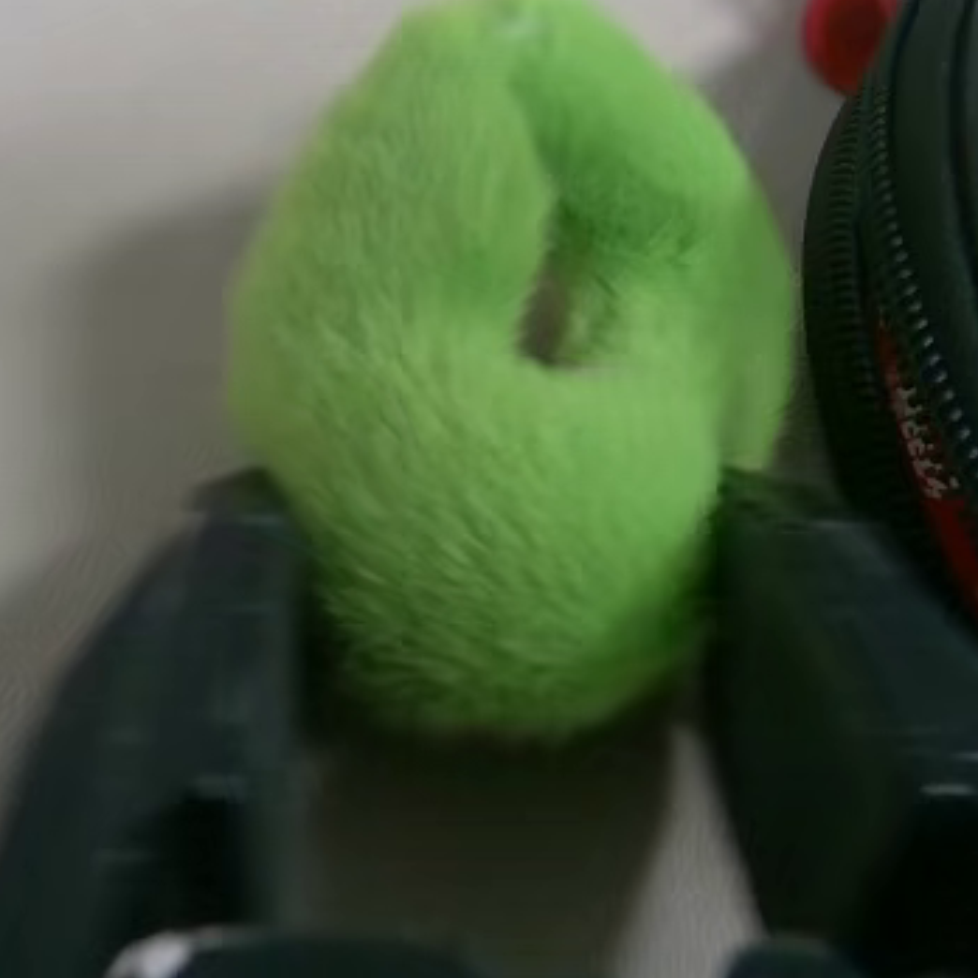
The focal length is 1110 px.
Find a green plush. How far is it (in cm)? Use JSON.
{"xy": [501, 358], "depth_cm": 8.4}
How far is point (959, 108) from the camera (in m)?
0.10
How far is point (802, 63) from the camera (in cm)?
15.5
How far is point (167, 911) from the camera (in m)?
0.06
